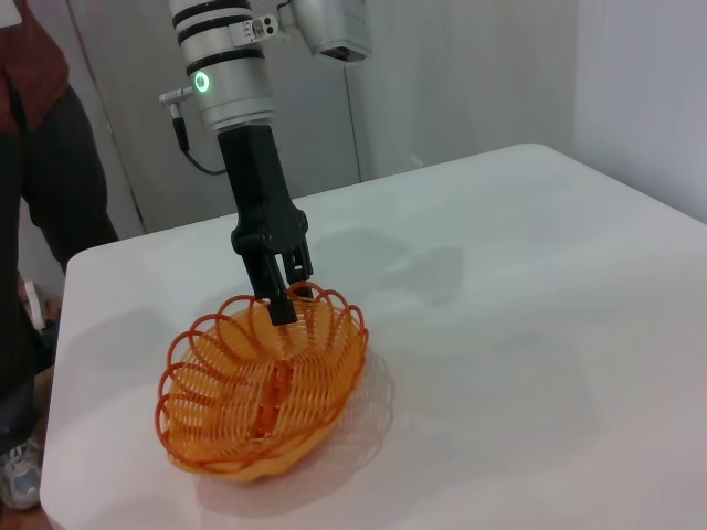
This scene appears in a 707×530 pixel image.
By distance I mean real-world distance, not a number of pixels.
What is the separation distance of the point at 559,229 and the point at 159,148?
141.8cm

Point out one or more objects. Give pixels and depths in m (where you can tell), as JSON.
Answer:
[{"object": "basket", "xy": [260, 391], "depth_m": 0.466}, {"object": "person", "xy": [64, 182]}]

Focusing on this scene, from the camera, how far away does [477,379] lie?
1.633 ft

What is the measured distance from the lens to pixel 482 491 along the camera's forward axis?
0.406 m

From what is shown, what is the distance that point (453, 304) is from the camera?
58.7 centimetres

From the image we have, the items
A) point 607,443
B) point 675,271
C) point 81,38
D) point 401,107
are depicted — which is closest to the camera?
point 607,443

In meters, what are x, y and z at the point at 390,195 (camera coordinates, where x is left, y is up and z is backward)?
(-0.036, 0.087, -0.811)

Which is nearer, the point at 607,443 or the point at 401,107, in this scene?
the point at 607,443

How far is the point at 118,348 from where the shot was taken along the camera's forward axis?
0.580 metres

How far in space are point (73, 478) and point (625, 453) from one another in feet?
1.178

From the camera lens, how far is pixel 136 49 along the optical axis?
1.697 metres

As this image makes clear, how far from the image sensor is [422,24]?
3.992ft

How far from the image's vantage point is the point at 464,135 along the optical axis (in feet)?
3.842

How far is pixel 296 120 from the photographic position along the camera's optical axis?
1852mm

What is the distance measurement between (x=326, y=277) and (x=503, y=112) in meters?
0.514

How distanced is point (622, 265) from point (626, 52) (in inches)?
10.59

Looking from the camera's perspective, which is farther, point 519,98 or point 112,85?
point 112,85

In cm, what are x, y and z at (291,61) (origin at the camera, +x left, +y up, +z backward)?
(18.4, 54.2, -176.6)
